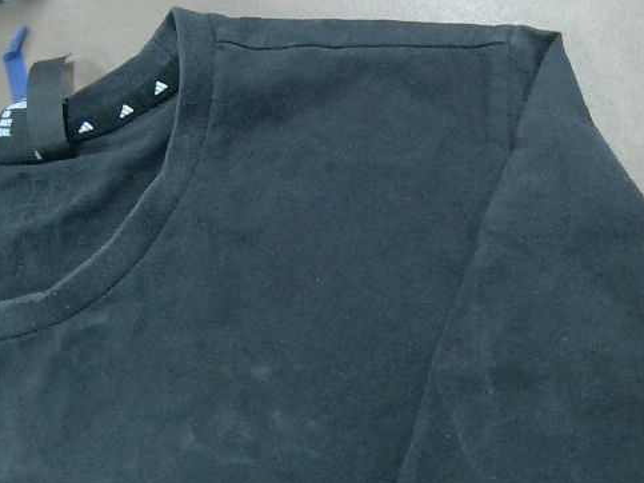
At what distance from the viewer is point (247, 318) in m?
0.243

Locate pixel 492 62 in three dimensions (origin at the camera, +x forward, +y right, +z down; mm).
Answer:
(251, 69, -73)

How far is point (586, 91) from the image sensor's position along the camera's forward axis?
248mm

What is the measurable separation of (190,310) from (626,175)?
0.566ft

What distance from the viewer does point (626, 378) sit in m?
0.198

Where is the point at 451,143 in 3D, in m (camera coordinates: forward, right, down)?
(0.248, 0.052, -0.039)

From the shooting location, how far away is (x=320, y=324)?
0.237 m

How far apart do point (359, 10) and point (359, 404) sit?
0.170 meters

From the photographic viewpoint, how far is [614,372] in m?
0.200

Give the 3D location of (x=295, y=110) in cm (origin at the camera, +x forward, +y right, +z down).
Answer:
(26.2, -1.1, -5.6)

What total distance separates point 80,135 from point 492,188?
18.0cm

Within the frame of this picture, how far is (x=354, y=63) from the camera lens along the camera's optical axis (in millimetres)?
262

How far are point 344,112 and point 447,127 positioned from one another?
4.3cm

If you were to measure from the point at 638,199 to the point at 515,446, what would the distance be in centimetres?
9.6

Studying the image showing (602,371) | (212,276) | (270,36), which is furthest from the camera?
(270,36)

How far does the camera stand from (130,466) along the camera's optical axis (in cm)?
23.6

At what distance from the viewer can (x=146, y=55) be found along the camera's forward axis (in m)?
0.279

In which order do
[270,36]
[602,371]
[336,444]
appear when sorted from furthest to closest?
[270,36]
[336,444]
[602,371]

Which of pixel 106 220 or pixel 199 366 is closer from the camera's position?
pixel 199 366

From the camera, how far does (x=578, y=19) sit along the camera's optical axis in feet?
0.843

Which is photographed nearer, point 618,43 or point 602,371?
point 602,371

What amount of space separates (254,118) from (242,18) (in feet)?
0.161

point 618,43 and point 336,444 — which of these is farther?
point 618,43
